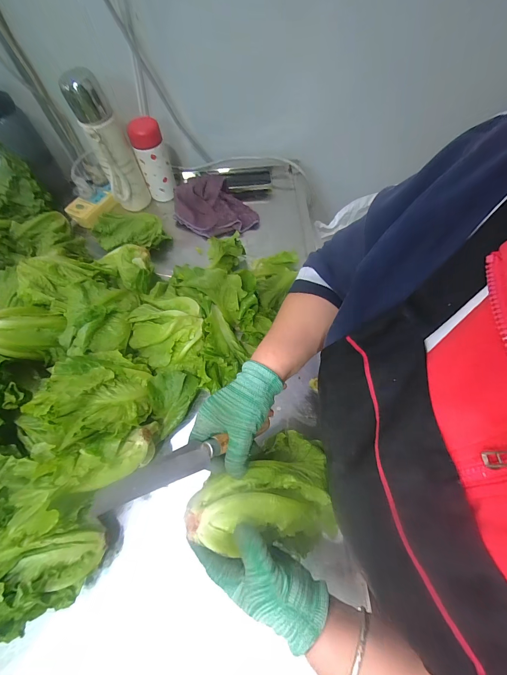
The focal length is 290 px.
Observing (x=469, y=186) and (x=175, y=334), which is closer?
(x=469, y=186)

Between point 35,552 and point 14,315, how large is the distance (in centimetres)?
31.9

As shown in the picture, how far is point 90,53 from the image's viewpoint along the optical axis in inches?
22.25

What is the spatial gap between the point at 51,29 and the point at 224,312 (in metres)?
0.620

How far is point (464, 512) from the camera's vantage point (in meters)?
0.175

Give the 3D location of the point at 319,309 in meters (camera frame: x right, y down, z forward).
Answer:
(0.077, -0.033, 0.341)

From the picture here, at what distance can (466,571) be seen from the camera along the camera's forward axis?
6.58 inches

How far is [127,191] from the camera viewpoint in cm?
65.1

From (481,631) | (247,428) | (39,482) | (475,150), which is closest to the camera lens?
(481,631)

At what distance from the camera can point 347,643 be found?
25.0cm

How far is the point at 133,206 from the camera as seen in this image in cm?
68.9

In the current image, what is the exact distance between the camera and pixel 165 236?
0.650 m

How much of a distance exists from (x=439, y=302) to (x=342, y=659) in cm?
30.2

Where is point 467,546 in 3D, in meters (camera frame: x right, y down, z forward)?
(0.123, 0.120, 0.168)

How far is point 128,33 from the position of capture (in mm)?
524

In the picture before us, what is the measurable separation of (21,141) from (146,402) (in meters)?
0.623

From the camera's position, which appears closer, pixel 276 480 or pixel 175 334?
pixel 276 480

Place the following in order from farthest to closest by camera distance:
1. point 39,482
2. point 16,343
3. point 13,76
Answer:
point 13,76
point 16,343
point 39,482

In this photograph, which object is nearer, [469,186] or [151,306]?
[469,186]

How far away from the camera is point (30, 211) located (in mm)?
646

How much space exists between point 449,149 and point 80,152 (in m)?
0.799

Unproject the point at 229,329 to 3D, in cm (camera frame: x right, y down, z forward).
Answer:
(-4.0, -1.3, 49.0)

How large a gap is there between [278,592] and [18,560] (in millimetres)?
296
